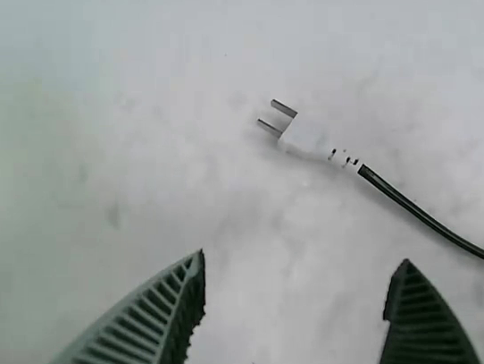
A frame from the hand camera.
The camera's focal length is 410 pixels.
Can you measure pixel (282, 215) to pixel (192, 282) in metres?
0.068 meters.

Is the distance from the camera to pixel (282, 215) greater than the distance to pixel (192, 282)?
Yes.

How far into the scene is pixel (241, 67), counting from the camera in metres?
0.186 meters.

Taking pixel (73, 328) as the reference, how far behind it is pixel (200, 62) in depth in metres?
0.028 meters.

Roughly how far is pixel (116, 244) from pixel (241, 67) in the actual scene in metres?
0.096 meters.

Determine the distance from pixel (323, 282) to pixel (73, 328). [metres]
0.101 meters.

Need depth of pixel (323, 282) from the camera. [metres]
0.165 meters.

